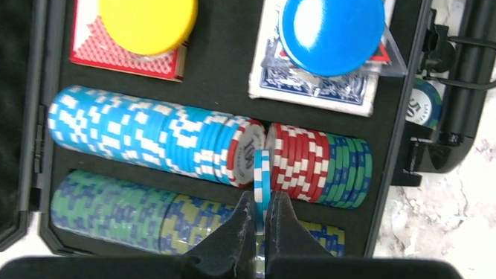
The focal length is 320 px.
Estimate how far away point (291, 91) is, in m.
0.170
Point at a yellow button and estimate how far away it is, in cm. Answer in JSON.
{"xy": [147, 4], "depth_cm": 15.7}
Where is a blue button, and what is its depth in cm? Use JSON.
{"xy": [332, 24], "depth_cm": 14.8}
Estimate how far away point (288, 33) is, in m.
0.151
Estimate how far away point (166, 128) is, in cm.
17.0
